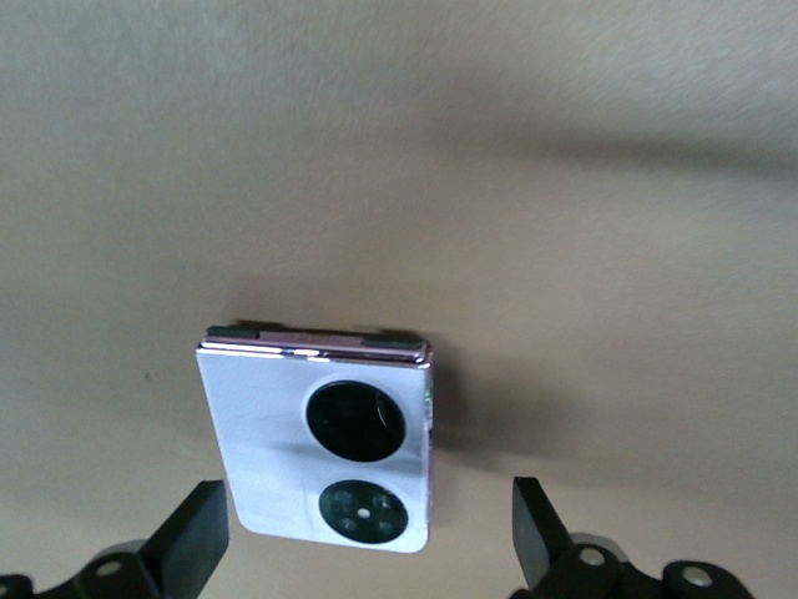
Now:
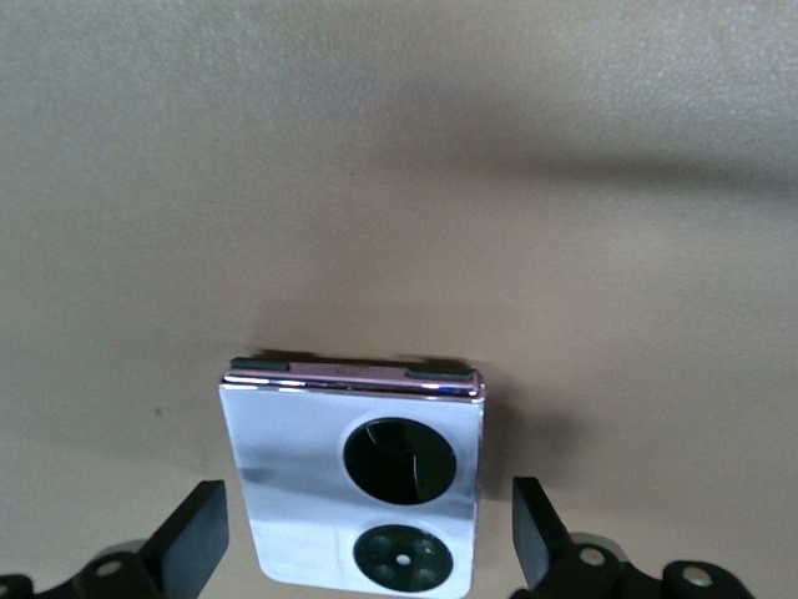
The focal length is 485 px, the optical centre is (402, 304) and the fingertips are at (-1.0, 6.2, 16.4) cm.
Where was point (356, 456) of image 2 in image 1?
[317, 416]
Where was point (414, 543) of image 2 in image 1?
[372, 498]
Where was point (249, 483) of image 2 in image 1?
[225, 440]
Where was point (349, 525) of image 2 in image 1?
[315, 481]
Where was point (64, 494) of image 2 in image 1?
[67, 452]
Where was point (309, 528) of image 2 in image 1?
[280, 483]
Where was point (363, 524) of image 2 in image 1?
[327, 479]
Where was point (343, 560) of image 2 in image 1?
[311, 513]
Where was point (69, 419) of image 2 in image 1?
[69, 382]
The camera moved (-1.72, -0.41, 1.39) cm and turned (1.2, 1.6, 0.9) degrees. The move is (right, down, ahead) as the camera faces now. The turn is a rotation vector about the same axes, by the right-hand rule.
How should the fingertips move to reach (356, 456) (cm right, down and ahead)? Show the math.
Same point in image 1: (317, 416)
Lens distortion: small
With the camera's turn undone = (317, 416) rotated by (-1.2, -1.6, -0.9) degrees = (304, 429)
Parallax in x = 304 - 356 = -52 px
Pixels from centre = 304 - 402 = -98 px
Depth = (focal length * move right - pixels from centre * move ahead) / parallax = (485 * (-1.72) - (-98) * 1.39) / (-52) = (-834.2 - (-136.22)) / (-52) = -697.98 / (-52) = 13.4 cm
Right of the camera = (x - centre x) * depth / focal length = (356 - 402) * 13.4 / 485 = -1.3 cm
Down from the camera = (y - centre y) * depth / focal length = (456 - 304) * 13.4 / 485 = 4.2 cm
From the fingertips = (right, down, depth) - fingertips = (-1.3, 4.2, 13.4) - (-1.0, 6.2, 16.4) = (-0.3, -2.0, -3.0) cm
Between the fingers? no
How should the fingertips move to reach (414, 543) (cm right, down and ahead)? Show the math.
Same point in image 1: (372, 498)
Lens distortion: small
With the camera's turn undone = (372, 498) rotated by (-1.2, -1.6, -0.9) degrees = (361, 511)
Parallax in x = 361 - 414 = -53 px
Pixels from centre = 361 - 402 = -41 px
Depth = (focal length * move right - pixels from centre * move ahead) / parallax = (485 * (-1.72) - (-41) * 1.39) / (-53) = (-834.2 - (-56.99)) / (-53) = -777.21 / (-53) = 14.7 cm
Right of the camera = (x - centre x) * depth / focal length = (414 - 402) * 14.7 / 485 = 0.4 cm
Down from the camera = (y - centre y) * depth / focal length = (543 - 304) * 14.7 / 485 = 7.2 cm
From the fingertips = (right, down, depth) - fingertips = (0.4, 7.2, 14.7) - (-1.0, 6.2, 16.4) = (1.4, 1.0, -1.7) cm
Between the fingers? yes
